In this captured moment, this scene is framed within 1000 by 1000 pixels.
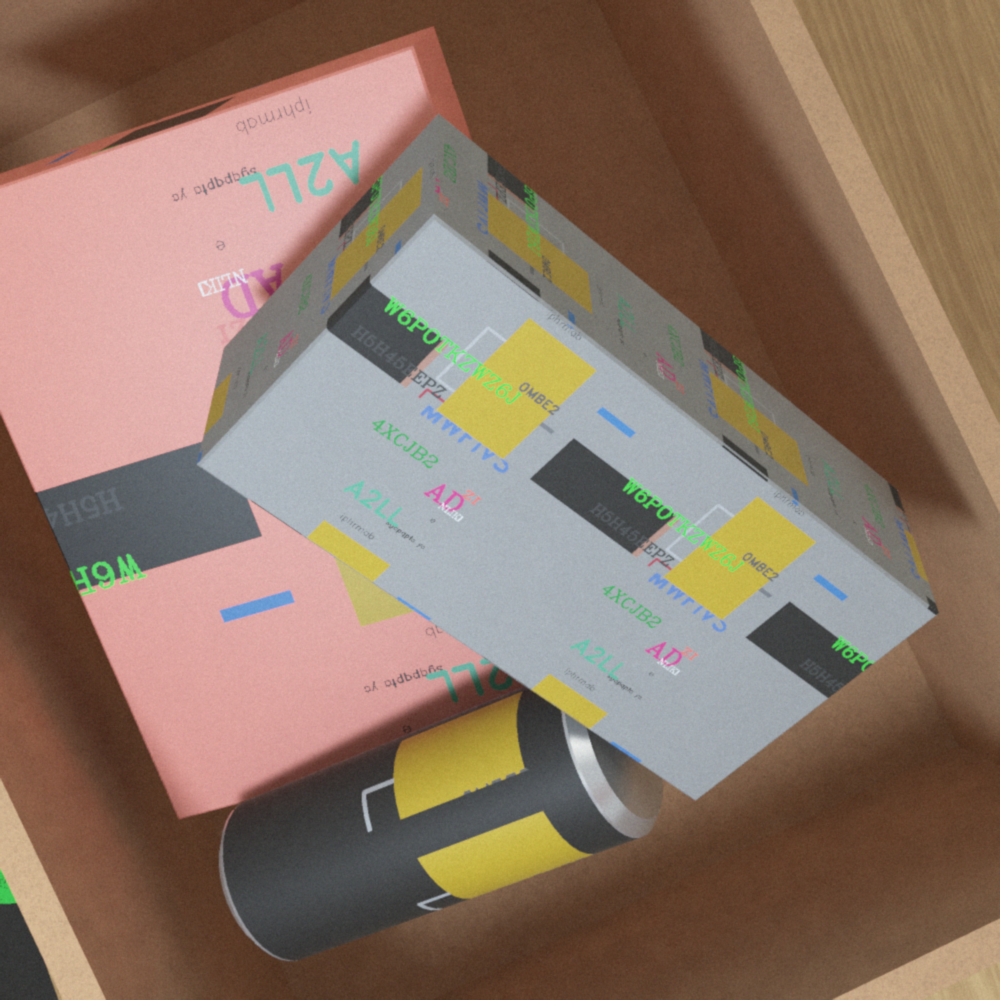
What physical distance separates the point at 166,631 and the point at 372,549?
126mm

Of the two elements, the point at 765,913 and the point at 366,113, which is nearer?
the point at 366,113

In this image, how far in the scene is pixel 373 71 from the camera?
49.7cm

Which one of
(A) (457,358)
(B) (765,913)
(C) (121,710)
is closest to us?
(A) (457,358)

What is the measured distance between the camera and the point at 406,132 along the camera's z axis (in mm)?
502

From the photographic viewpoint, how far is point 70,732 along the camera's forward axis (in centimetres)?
57.6

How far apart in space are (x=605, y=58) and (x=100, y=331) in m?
0.275

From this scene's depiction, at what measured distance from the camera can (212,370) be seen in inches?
20.84

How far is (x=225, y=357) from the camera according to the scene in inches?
19.10

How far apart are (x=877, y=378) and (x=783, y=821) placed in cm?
22.4

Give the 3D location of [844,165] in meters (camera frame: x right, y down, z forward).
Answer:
(0.095, -0.092, 0.493)

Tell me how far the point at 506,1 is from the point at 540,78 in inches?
1.32

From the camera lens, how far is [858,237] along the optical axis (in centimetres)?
50.0

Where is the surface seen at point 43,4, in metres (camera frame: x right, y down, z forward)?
(-0.152, -0.165, 0.595)

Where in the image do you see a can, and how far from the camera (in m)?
(428,824), 0.517 m

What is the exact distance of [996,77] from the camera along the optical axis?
0.715m

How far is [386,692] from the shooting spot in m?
0.562

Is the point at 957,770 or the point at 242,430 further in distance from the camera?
the point at 957,770
